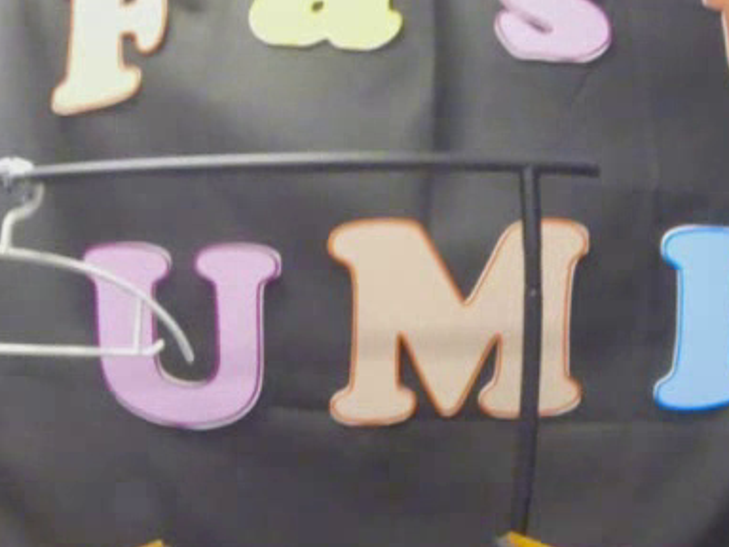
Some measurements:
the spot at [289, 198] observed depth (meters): 0.833
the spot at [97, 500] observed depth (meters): 0.802
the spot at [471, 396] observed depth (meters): 0.812
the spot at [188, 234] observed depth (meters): 0.842
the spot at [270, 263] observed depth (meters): 0.827
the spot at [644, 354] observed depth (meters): 0.793
